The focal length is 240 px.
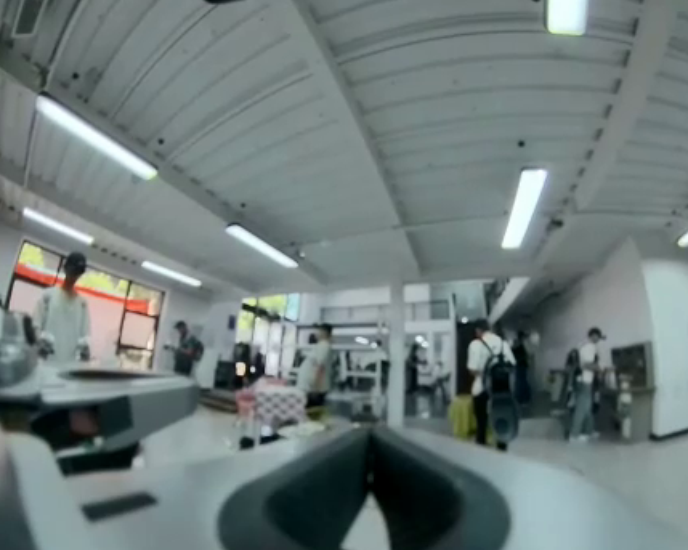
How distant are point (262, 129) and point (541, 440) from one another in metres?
4.860

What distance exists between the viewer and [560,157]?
1.616 meters

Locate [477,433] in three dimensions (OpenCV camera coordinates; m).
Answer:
(1.353, 1.613, 1.910)

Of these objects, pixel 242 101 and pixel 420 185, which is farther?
pixel 420 185

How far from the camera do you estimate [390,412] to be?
3438 mm

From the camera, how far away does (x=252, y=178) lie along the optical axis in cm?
246.3

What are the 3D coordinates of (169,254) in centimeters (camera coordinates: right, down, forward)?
(-316.6, -44.9, 396.8)

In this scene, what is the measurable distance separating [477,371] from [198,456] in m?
3.243

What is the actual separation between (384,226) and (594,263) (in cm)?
363.7

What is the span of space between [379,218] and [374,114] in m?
1.401

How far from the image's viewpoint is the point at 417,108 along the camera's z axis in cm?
160.3

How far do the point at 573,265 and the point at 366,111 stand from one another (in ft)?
13.285

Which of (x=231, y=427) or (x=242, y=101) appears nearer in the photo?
(x=242, y=101)

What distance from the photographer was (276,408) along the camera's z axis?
2.540 metres

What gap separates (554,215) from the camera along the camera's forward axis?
91.24 inches

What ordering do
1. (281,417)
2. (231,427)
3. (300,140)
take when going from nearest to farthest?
1. (300,140)
2. (281,417)
3. (231,427)

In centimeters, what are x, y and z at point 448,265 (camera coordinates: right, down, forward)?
(180.6, -19.8, 396.7)

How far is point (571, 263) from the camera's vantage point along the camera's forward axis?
303.6 centimetres

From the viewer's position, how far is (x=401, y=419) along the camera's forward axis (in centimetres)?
335.3

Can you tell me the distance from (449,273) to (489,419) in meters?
2.636

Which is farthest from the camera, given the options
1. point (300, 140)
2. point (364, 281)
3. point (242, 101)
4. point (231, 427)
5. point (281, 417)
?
point (364, 281)

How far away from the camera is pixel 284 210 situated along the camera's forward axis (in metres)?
2.977
